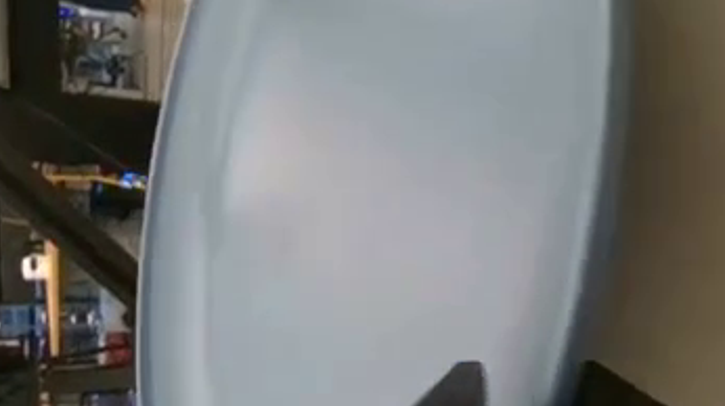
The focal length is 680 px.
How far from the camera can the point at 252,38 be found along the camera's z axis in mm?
266

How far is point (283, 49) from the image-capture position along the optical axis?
0.806ft

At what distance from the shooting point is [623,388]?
0.279 ft

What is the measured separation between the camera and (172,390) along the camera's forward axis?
25.7 centimetres
